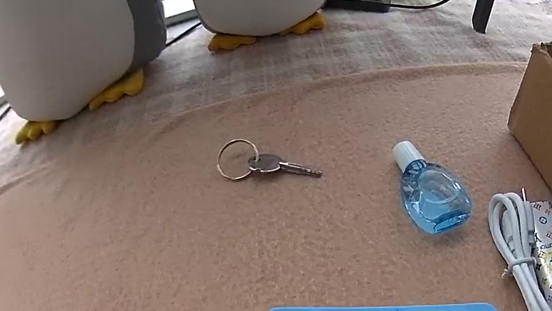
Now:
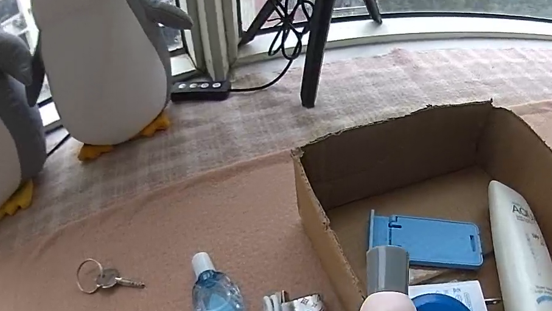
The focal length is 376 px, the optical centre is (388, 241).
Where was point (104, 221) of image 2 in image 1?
[254, 105]
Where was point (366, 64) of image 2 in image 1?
[522, 8]
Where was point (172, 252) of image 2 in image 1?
[358, 141]
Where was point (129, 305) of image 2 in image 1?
[301, 196]
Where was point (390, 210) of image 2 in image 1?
out of view
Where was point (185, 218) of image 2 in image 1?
[370, 110]
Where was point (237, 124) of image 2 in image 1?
[408, 34]
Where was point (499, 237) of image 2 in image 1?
out of view
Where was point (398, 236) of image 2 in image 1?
out of view
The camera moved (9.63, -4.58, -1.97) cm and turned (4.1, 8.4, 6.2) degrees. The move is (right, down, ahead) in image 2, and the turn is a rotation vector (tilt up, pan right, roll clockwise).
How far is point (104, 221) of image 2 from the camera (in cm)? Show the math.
Match in image 1: (254, 105)
Lens distortion: too large to triangulate
Depth ≈ 23.5 cm
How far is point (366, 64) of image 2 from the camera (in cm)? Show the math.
Match in image 1: (522, 8)
Lens distortion: too large to triangulate
Depth ≈ 40.2 cm
